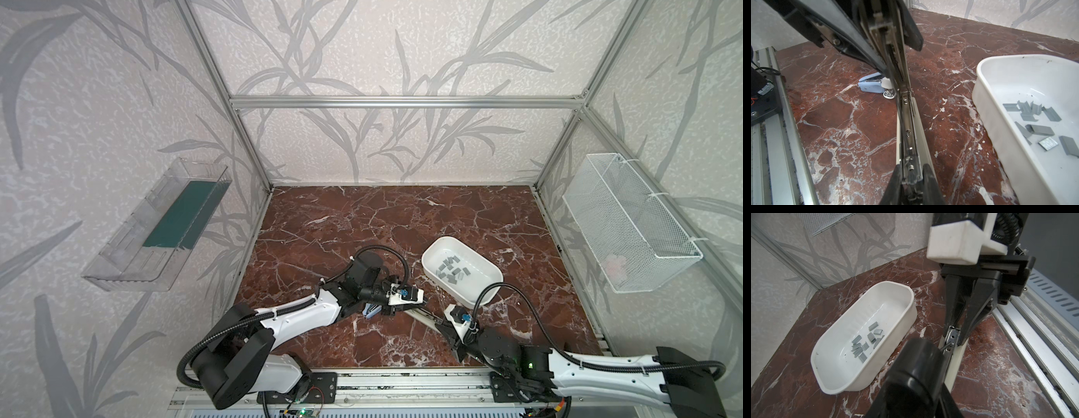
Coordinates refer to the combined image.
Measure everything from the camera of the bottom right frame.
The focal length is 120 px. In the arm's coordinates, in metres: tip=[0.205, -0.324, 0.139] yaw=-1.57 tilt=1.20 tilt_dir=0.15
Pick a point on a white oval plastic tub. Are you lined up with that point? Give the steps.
White oval plastic tub: pixel (903, 323)
Spot straight below the gripper: (913, 381)
Gap right in the image: about -0.051 m
Gap up in the image: about 0.124 m
Image right, in the arm's axes = (cos(yaw), sin(yaw)) = (cos(-1.57), sin(-1.57)) = (0.001, -1.000)
Image up, in the arm's axes = (-sin(yaw), cos(yaw)) = (1.000, 0.001)
Move = gap right * image right + gap up * image up = -0.051 * (0.001, -1.000) + 0.124 * (1.000, 0.001) = (0.124, 0.051) m
New position = tip + move = (0.205, -0.324) + (0.124, 0.051) = (0.329, -0.273) m
Length of the move = sqrt(0.124^2 + 0.051^2) = 0.134 m
Lined up (within 0.02 m)? 0.134 >= 0.02, so no
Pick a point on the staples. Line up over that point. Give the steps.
Staples: pixel (864, 344)
Spot straight below the gripper: (913, 381)
Gap right in the image: about -0.179 m
Gap up in the image: about 0.120 m
Image right, in the arm's axes = (cos(yaw), sin(yaw)) = (cos(-1.57), sin(-1.57)) = (0.001, -1.000)
Image up, in the arm's axes = (-sin(yaw), cos(yaw)) = (1.000, 0.001)
Move = gap right * image right + gap up * image up = -0.179 * (0.001, -1.000) + 0.120 * (1.000, 0.001) = (0.120, 0.179) m
New position = tip + move = (0.205, -0.324) + (0.120, 0.179) = (0.325, -0.145) m
Length of the move = sqrt(0.120^2 + 0.179^2) = 0.216 m
Lined up to begin with (within 0.02 m)? 0.216 >= 0.02, so no
